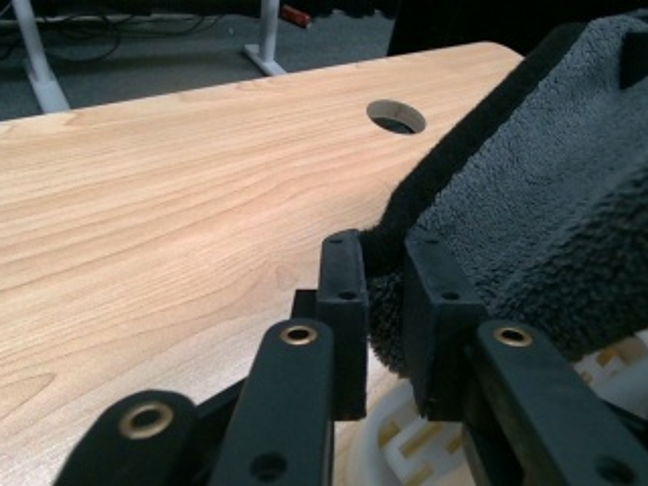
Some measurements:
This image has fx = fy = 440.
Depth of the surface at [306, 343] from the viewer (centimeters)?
Approximately 7 centimeters.
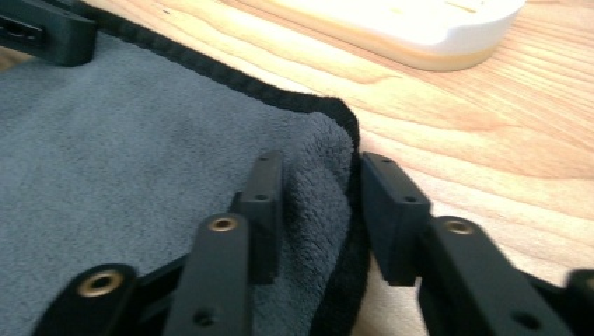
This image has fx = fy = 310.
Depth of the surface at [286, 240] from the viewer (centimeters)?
Approximately 9 centimeters.
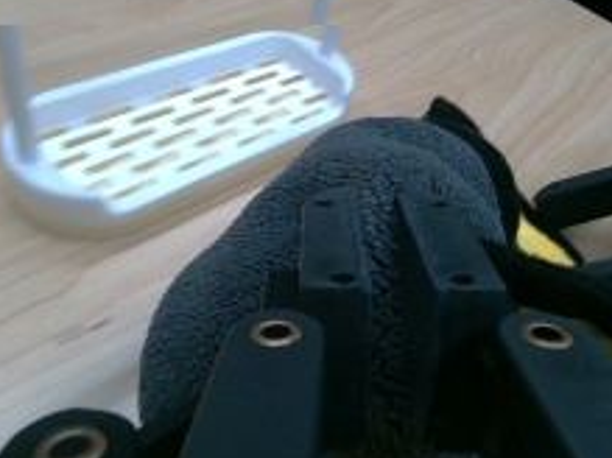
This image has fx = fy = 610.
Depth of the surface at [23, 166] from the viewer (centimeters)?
Approximately 22 centimeters.
